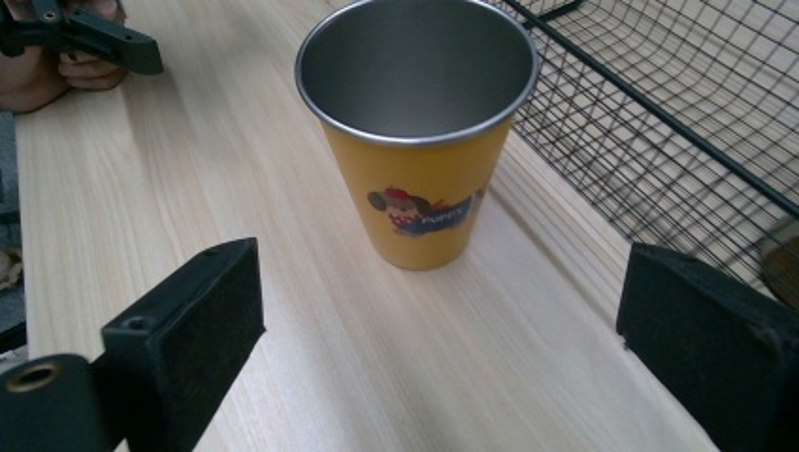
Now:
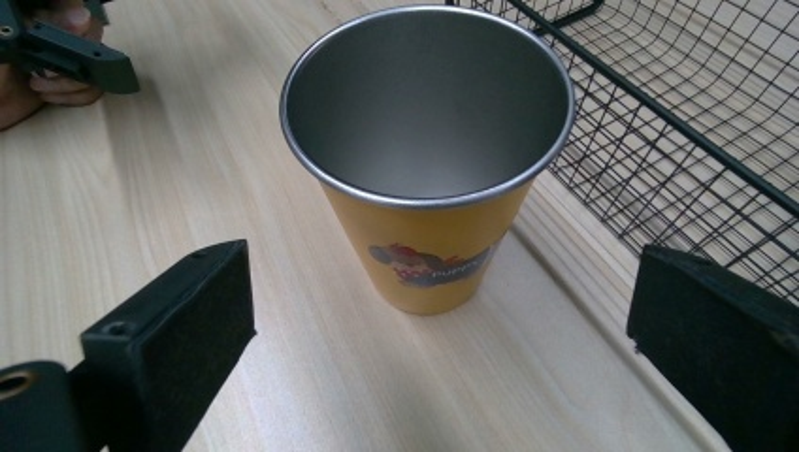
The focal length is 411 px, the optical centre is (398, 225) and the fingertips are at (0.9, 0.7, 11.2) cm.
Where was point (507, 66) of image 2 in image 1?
[485, 40]
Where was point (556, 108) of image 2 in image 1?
[523, 70]
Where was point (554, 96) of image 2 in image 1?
[521, 61]
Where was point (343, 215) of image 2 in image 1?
[346, 162]
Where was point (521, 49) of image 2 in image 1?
[496, 25]
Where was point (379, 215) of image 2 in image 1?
[377, 156]
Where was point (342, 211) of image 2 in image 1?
[344, 158]
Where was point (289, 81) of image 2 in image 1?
[303, 48]
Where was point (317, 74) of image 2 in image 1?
[327, 42]
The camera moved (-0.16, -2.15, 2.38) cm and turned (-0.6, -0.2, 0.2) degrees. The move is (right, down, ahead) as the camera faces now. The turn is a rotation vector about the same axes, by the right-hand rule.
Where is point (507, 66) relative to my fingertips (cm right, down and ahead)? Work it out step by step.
Same point in image 1: (485, 40)
Lens distortion: small
Corrected for the turn = (485, 40) rotated by (0.6, 0.2, -0.2) degrees = (486, 34)
Shift in y = 34 − 66 = -32 px
Pixels from centre = 34 − 225 = -191 px
Depth = (focal length × move down − pixels from centre × move ahead) / shift = (411 × (-2.15) − (-191) × 2.38) / (-32) = (-883.65 − (-454.58)) / (-32) = -429.07 / (-32) = 13.4 cm
Right of the camera = (x − centre x) × depth / focal length = (507 − 398) × 13.4 / 411 = 3.6 cm
Down from the camera = (y − centre y) × depth / focal length = (66 − 225) × 13.4 / 411 = -5.2 cm
Offset = (right, down, depth) − fingertips = (3.6, -5.2, 13.4) − (0.9, 0.7, 11.2) = (2.7, -5.9, 2.2) cm
Would the fingertips close on that exact spot? no
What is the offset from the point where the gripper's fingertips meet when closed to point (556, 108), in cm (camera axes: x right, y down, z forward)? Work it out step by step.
Same point in image 1: (523, 70)
Lens distortion: small
Corrected for the turn = (523, 70) rotated by (0.6, 0.2, -0.2) degrees = (525, 64)
Shift in y = 64 − 108 = -44 px
Pixels from centre = 64 − 225 = -161 px
Depth = (focal length × move down − pixels from centre × move ahead) / shift = (411 × (-2.15) − (-161) × 2.38) / (-44) = (-883.65 − (-383.18)) / (-44) = -500.47 / (-44) = 11.4 cm
Right of the camera = (x − centre x) × depth / focal length = (556 − 398) × 11.4 / 411 = 4.4 cm
Down from the camera = (y − centre y) × depth / focal length = (108 − 225) × 11.4 / 411 = -3.2 cm
Offset = (right, down, depth) − fingertips = (4.4, -3.2, 11.4) − (0.9, 0.7, 11.2) = (3.5, -3.9, 0.2) cm
Would the fingertips close on that exact spot? no
